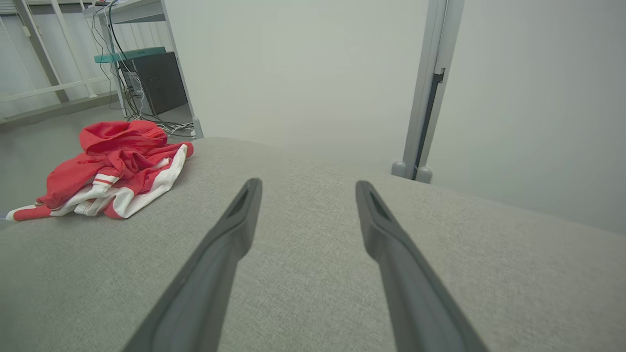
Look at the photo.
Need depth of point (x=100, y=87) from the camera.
97.3 inches.
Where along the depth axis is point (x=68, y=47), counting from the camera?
86.9 inches.
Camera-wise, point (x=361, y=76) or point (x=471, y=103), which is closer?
Point (x=471, y=103).
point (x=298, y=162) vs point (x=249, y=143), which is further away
Point (x=249, y=143).
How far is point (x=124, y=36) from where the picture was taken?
74.0 inches.
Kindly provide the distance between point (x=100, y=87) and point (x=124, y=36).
37.8 inches.
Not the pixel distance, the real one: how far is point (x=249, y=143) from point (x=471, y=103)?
21.0 inches.
